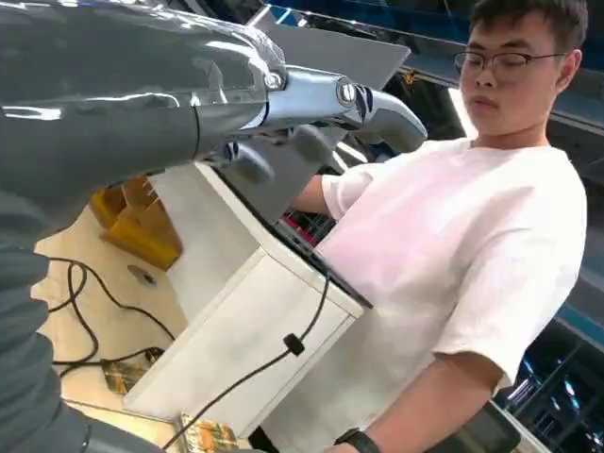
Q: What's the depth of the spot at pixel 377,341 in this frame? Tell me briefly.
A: The camera is separated from the spot at pixel 377,341 by 58.5 cm.
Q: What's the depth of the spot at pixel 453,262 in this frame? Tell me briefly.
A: The camera is separated from the spot at pixel 453,262 by 55.2 cm.
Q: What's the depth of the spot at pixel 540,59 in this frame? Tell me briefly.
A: The camera is separated from the spot at pixel 540,59 by 52.4 cm.
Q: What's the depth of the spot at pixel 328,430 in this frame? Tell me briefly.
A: The camera is separated from the spot at pixel 328,430 by 59.2 cm.
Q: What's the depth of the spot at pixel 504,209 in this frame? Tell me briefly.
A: The camera is separated from the spot at pixel 504,209 by 53.3 cm.
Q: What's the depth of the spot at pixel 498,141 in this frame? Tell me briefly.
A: The camera is separated from the spot at pixel 498,141 by 61.7 cm.
